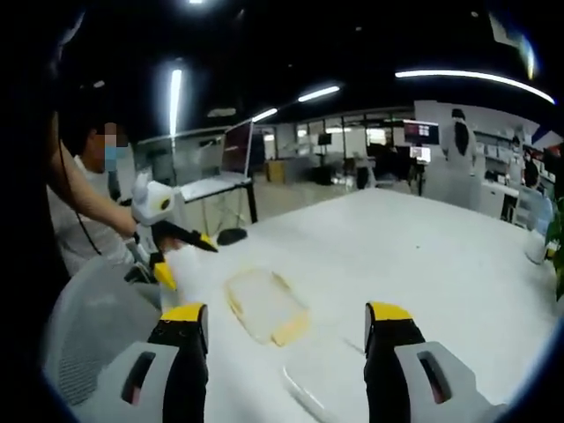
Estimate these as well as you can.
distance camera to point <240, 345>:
0.220 metres
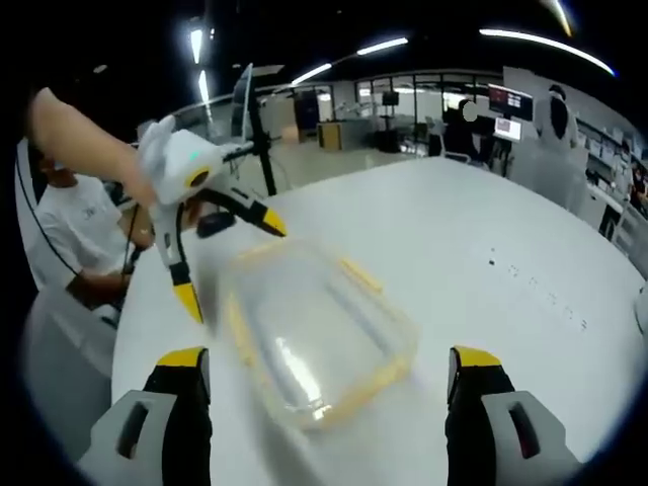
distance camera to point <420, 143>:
3.792 metres
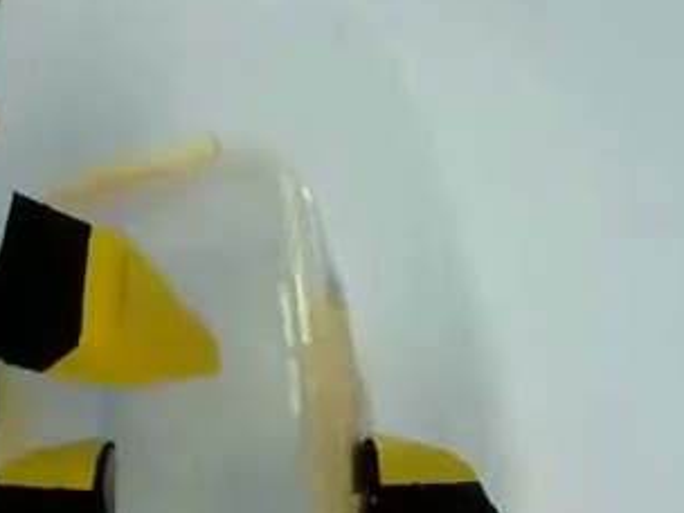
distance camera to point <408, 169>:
0.213 metres
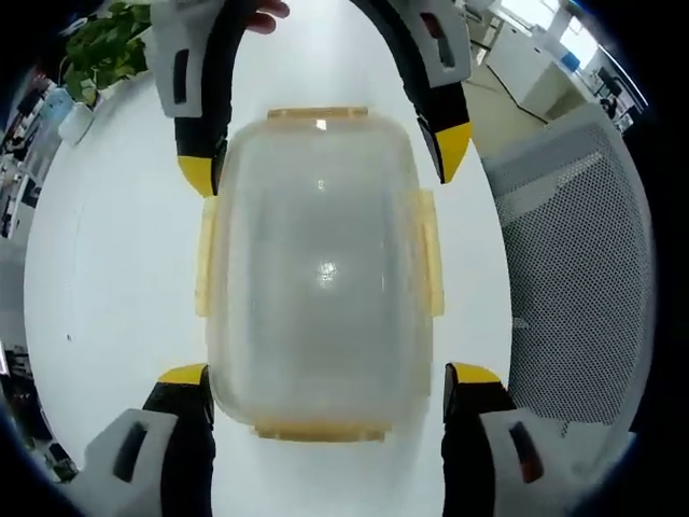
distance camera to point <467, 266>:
0.176 metres
